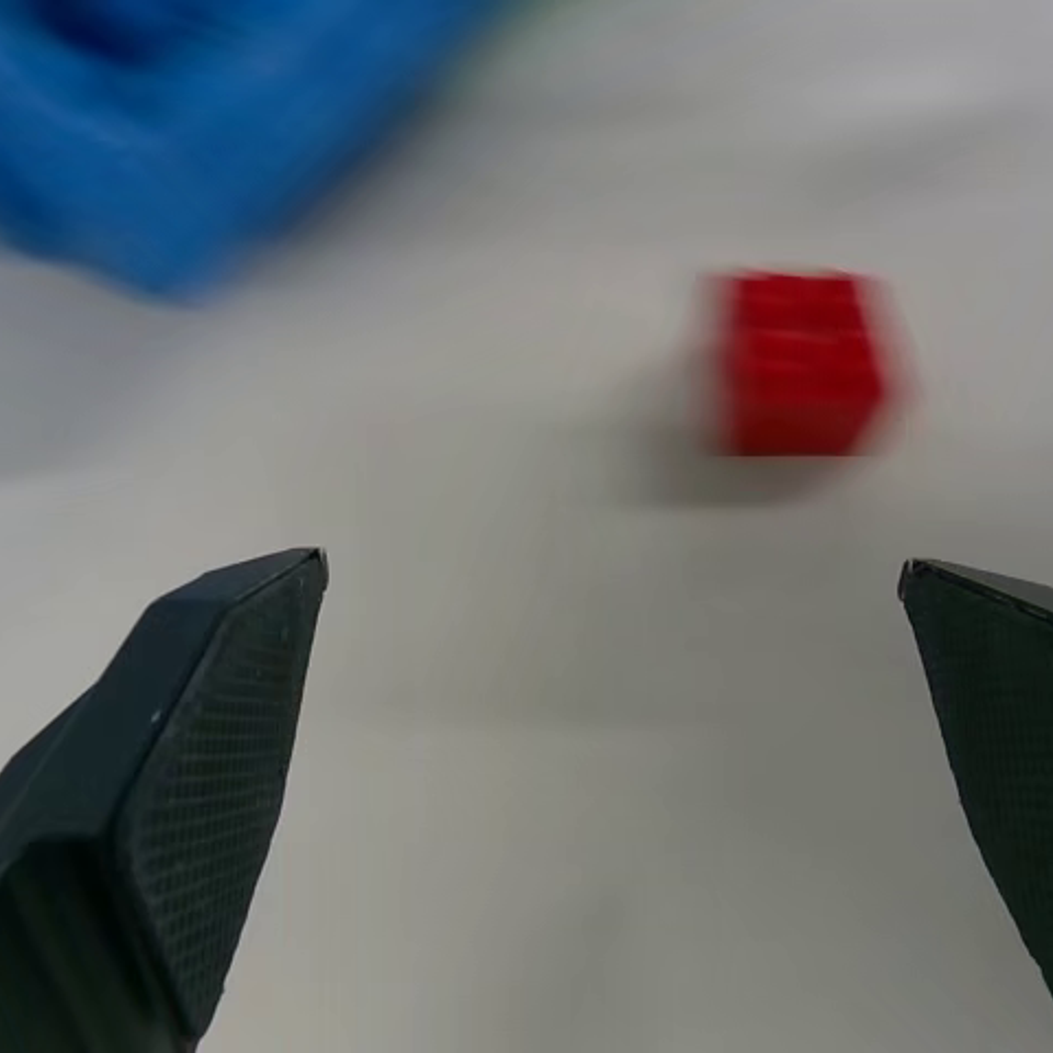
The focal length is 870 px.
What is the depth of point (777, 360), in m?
0.161
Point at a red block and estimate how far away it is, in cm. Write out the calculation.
Location: (799, 360)
Opposite edges: (716, 363), (891, 363)
Apparent size = 891 - 716 = 175 px
True size ≈ 3.2 cm
Distance = focal length · true size / apparent size = 870 · 3.2 / 175 = 15.9 cm
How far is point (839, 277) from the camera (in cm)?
16.8
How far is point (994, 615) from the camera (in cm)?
8.2
